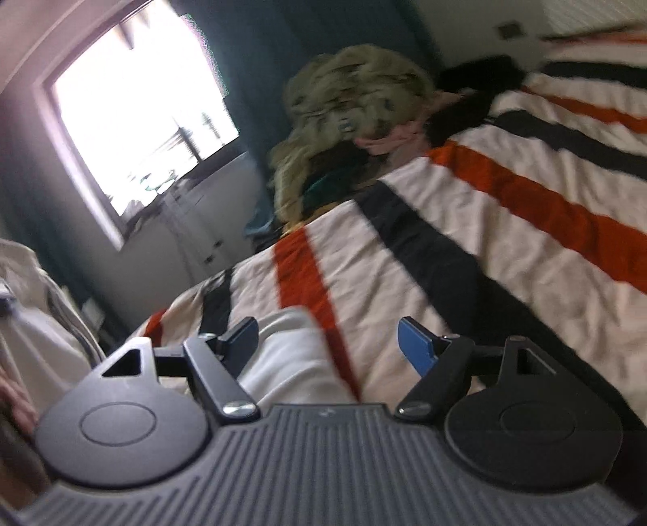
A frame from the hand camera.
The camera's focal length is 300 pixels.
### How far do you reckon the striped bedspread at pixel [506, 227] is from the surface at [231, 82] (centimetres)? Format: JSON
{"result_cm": 156.5}

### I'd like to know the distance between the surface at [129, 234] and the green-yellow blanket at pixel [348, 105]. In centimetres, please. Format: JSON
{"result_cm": 157.3}

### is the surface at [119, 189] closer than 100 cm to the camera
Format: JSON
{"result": false}

